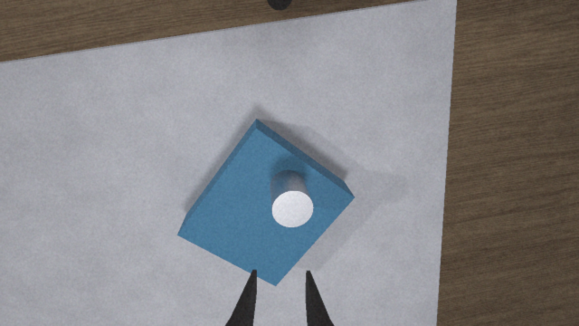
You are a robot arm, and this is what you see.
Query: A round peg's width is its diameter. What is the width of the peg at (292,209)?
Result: 4cm
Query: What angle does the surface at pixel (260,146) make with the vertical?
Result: 90 degrees
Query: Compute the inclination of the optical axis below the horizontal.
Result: 68 degrees
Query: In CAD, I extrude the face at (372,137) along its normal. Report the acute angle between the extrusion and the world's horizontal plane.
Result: 90 degrees
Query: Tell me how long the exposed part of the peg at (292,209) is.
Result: 6cm
